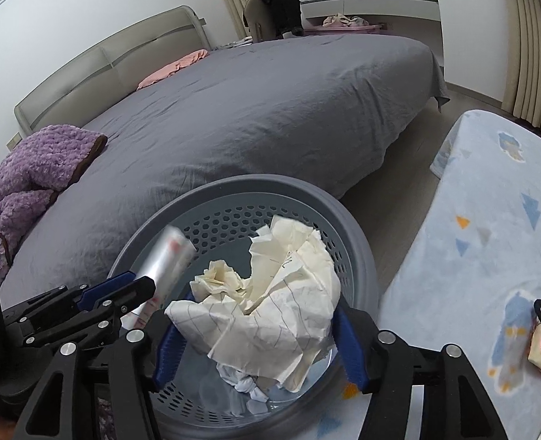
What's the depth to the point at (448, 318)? 5.1 inches
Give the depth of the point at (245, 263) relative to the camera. 13.7 inches
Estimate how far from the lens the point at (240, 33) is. 86.5 inches
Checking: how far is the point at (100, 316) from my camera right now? 4.3 inches
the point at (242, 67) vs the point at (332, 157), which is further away The point at (242, 67)
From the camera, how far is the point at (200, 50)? 72.5 inches
